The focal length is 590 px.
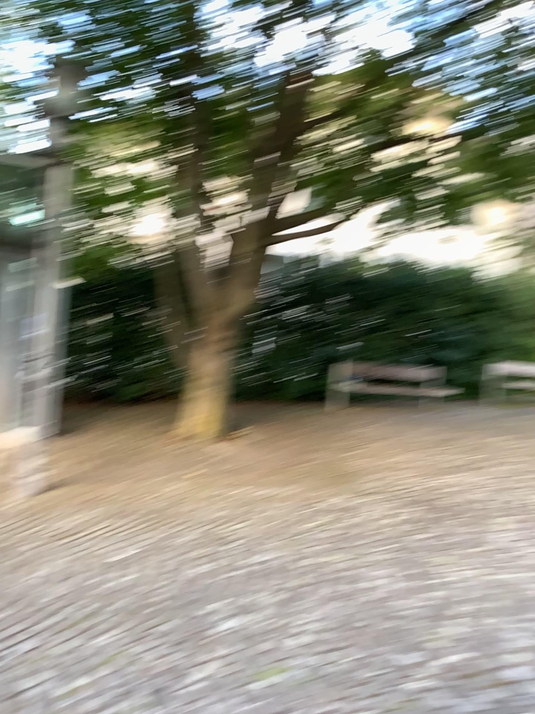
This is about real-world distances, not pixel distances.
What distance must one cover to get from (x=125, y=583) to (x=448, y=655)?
1.59 m

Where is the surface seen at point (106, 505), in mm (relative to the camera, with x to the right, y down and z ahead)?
(-1188, 1151, 4375)

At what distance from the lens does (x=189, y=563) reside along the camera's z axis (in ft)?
10.8

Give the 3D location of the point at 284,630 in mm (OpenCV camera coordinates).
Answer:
(76, 1206, 2539)

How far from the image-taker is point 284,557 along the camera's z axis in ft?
11.1

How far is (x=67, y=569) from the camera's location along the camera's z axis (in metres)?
3.21

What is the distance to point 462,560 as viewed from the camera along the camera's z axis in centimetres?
334

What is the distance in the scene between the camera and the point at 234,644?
2424mm

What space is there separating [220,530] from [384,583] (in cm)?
125

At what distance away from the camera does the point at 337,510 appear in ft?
14.2

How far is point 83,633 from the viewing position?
8.18 feet

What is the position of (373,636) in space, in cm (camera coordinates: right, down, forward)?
(45, 121, 249)

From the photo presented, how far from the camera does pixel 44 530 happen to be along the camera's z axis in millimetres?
3855

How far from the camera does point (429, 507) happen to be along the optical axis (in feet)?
14.3
